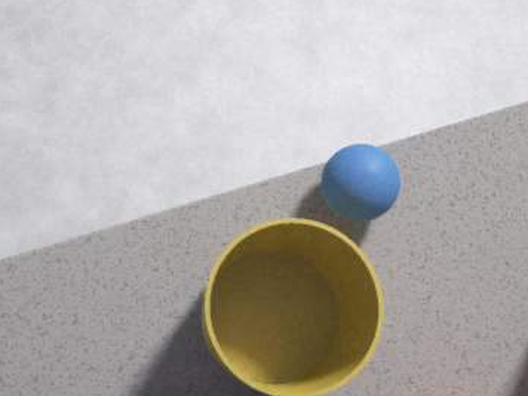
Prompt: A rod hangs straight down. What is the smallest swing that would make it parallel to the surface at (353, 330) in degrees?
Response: 2

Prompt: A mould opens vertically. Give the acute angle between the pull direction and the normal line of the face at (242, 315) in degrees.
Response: 0

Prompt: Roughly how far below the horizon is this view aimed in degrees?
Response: 74

